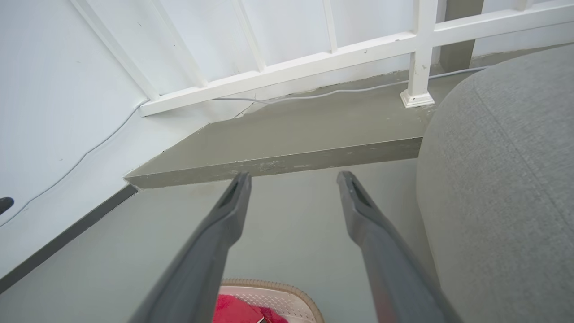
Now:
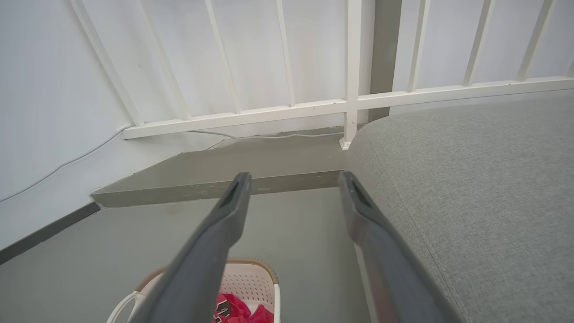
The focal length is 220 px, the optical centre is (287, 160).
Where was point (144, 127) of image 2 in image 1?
[160, 100]
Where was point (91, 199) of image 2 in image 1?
[126, 182]
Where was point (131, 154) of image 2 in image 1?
[154, 132]
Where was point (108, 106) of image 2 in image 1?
[116, 81]
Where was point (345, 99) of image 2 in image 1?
[414, 32]
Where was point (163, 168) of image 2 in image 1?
[190, 144]
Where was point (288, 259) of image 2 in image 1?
[336, 263]
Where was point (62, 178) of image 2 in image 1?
[91, 165]
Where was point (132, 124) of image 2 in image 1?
[147, 98]
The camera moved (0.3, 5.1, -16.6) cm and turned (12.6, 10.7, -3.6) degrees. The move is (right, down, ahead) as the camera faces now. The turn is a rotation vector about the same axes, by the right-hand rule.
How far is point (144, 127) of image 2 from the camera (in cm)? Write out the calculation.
Same point in image 1: (160, 100)
Lens distortion: small
Corrected for the turn = (160, 100) rotated by (-12.6, -10.7, 3.6) degrees = (108, 135)
Disparity in x = 108 - 144 = -36 px
Pixels from centre = 108 - 287 = -179 px
Depth = (focal length * move right - pixels from centre * move ahead) / disparity = (220 * 0.3 - (-179) * (-16.6)) / (-36) = (66 - 2971.4) / (-36) = -2905.4 / (-36) = 80.7 cm
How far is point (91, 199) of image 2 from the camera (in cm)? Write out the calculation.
Same point in image 1: (126, 182)
Lens distortion: too large to triangulate
Depth ~ 82.3 cm
